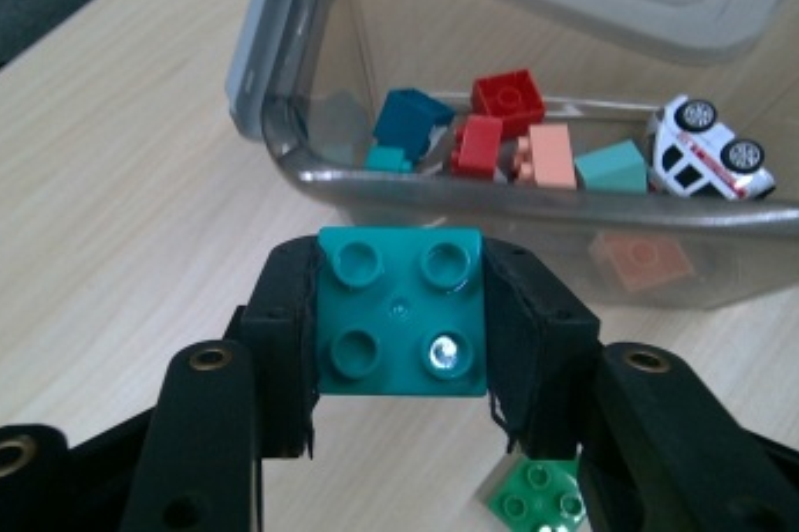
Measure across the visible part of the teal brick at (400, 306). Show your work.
Physical size: about 3.4 cm
Opposite edges: (400, 230), (400, 394)
Size in the image = 394 - 230 = 164 px
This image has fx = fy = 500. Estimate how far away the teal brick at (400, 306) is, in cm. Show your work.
Depth = focal length * physical size / size in the image = 500 * 3.4 / 164 = 10.4 cm
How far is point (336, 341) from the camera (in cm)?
9.9
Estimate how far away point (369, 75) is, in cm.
28.2
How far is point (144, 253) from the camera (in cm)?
30.3
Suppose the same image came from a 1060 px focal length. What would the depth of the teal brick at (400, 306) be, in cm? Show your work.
Depth = focal length * physical size / size in the image = 1060 * 3.4 / 164 = 22.0 cm
